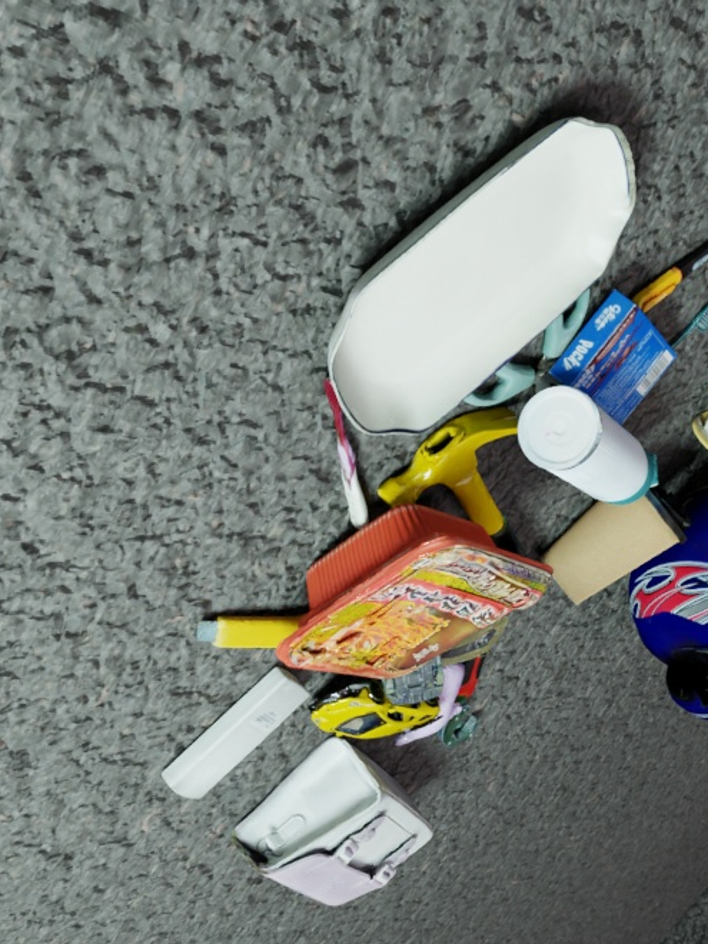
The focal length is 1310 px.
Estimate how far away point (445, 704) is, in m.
1.290
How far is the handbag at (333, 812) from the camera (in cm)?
130.8
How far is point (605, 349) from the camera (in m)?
1.082
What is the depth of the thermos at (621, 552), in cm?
128.8
